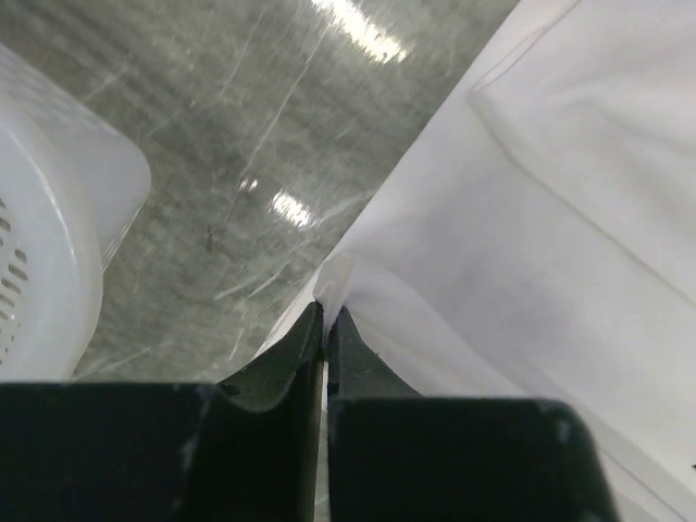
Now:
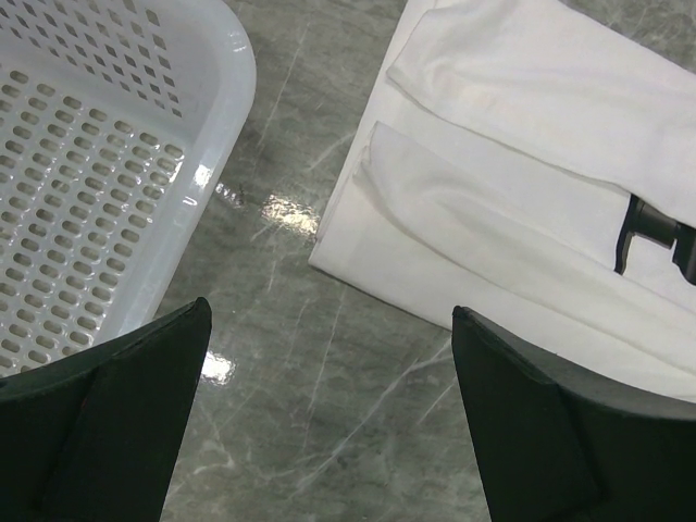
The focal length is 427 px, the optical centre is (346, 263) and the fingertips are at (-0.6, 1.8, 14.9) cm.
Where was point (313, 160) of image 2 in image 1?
[317, 215]
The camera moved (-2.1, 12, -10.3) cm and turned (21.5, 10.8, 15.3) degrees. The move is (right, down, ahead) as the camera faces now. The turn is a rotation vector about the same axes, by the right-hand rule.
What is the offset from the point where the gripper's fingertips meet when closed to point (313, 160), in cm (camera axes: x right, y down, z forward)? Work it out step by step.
Same point in image 1: (317, 215)
Lens distortion: small
Corrected for the turn = (317, 215) rotated by (-21.5, -10.8, -15.3) degrees = (242, 399)
Shift in y = 399 − 160 = 239 px
Pixels from centre = 399 − 263 = 136 px
Depth = (focal length × move down − pixels from centre × move ahead) ÷ shift = (427 × 12 − 136 × (-10.3)) ÷ 239 = (5124 − (-1400.8)) ÷ 239 = 6524.8 ÷ 239 = 27.3 cm
Right of the camera = (x − centre x) × depth ÷ focal length = (313 − 346) × 27.3 ÷ 427 = -2.1 cm
Down from the camera = (y − centre y) × depth ÷ focal length = (160 − 263) × 27.3 ÷ 427 = -6.6 cm
From the fingertips = (right, down, depth) − fingertips = (-2.1, -6.6, 27.3) − (-0.6, 1.8, 14.9) = (-1.5, -8.4, 12.4) cm
Would closing now pinch that exact spot? no
